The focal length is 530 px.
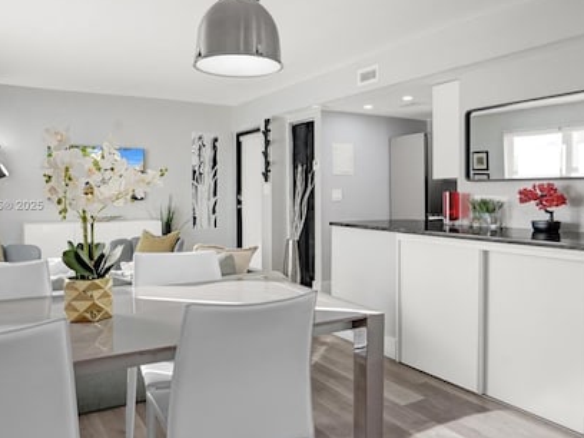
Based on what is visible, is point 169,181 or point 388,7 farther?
point 169,181

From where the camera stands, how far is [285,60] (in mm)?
4717

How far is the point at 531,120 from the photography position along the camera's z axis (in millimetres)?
3306

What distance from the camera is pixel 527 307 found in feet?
9.10

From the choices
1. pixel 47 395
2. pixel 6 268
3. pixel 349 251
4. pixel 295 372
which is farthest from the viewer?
pixel 349 251

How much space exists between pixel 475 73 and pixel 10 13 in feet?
10.5

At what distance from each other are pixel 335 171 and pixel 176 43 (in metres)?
2.09

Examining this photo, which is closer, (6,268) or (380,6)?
(6,268)

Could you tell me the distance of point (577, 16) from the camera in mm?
2843

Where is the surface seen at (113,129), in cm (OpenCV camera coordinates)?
(-222, -112, 671)

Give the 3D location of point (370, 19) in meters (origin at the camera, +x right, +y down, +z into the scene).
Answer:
(0.54, -1.38, 3.60)

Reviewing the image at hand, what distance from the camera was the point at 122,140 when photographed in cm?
677

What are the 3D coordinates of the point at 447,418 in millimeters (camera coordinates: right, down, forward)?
(806, 1033, 2734)

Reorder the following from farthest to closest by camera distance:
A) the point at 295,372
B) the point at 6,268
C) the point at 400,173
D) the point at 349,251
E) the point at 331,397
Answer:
the point at 400,173 → the point at 349,251 → the point at 331,397 → the point at 6,268 → the point at 295,372

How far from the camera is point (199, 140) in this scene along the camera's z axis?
719cm

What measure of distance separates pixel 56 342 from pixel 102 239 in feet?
18.1

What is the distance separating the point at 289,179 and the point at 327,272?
1202 millimetres

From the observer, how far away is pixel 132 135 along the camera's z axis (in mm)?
6810

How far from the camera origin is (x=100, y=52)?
4.65 m

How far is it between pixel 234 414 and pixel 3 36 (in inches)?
156

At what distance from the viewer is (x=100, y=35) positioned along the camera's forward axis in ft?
13.6

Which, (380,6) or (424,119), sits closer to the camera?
(380,6)

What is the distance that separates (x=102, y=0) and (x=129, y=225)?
3715 mm
